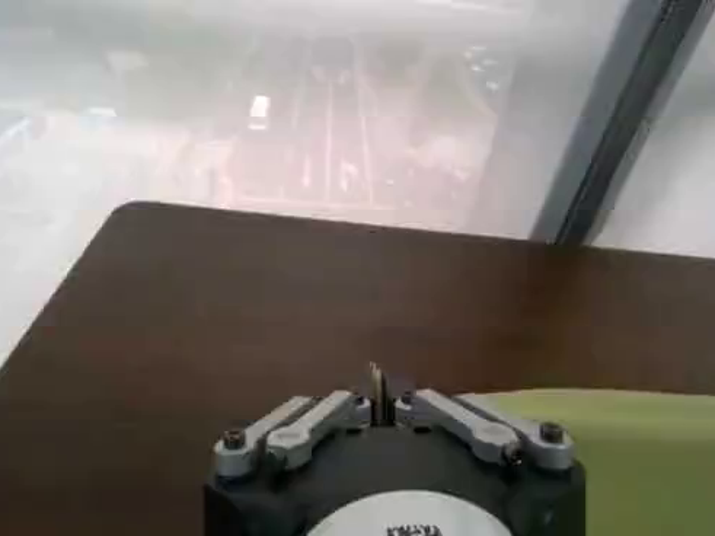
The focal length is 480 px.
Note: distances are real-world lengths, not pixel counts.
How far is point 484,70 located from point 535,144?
0.394ft

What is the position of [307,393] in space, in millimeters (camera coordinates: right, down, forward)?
(-32, 82, 314)

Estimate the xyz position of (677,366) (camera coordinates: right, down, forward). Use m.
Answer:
(0.245, 0.075, 0.366)

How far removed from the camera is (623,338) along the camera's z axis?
38.6 centimetres

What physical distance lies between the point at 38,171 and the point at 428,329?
528 millimetres

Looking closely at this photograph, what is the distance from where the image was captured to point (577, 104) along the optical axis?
0.566 meters

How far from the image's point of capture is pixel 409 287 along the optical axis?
40.9 centimetres

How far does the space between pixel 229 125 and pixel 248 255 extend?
218 millimetres

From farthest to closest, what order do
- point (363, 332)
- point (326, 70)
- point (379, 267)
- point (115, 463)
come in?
point (326, 70), point (379, 267), point (363, 332), point (115, 463)

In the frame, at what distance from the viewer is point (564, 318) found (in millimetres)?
398

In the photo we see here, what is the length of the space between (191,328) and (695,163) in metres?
0.656

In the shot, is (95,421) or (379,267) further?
(379,267)

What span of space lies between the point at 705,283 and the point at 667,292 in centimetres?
5.1

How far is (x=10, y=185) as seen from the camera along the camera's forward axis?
60.1 cm

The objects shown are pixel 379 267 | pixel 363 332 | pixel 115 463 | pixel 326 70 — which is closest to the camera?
pixel 115 463

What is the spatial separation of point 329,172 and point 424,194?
0.127 metres

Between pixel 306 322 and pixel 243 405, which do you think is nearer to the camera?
pixel 243 405

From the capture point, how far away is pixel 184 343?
0.336m

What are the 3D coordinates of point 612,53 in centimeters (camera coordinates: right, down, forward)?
(28.3, -23.8, 53.2)

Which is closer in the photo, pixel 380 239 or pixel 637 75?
pixel 380 239

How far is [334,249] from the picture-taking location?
441 mm

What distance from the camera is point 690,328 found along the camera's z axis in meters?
0.403

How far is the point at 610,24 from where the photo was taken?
511 millimetres
